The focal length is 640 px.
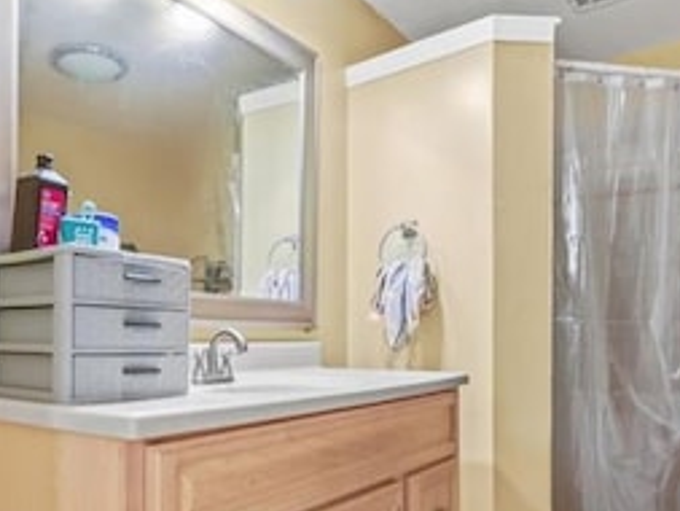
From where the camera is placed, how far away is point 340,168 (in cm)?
229

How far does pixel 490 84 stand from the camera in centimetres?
206

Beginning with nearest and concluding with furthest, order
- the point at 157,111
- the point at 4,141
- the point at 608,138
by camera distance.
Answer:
the point at 4,141
the point at 157,111
the point at 608,138

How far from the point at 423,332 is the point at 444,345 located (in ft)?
0.28

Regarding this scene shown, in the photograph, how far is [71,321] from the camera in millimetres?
935

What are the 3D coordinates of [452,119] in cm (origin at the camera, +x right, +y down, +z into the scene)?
(34, -41, 213)

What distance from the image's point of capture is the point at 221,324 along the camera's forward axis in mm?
1683

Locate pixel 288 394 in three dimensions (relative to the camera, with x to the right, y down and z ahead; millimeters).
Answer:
(-100, 261, 1145)

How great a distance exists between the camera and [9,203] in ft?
3.88

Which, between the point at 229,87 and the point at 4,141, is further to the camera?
the point at 229,87

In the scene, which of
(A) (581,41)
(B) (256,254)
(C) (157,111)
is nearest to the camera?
(C) (157,111)

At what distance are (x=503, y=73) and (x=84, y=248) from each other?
1.51 metres

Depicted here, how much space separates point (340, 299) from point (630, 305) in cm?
96

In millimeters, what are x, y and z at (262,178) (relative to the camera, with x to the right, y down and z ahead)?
(-243, -212, 1911)

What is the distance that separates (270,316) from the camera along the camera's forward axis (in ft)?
6.11

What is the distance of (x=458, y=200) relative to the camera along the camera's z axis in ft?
6.84

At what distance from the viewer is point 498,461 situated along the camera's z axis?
76.4 inches

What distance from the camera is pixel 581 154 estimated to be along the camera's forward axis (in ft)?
7.24

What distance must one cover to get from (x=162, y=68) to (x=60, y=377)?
92 centimetres

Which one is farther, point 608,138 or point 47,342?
point 608,138

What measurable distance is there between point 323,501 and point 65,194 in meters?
0.75

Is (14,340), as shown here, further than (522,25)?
No

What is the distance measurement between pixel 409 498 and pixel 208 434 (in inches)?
27.3
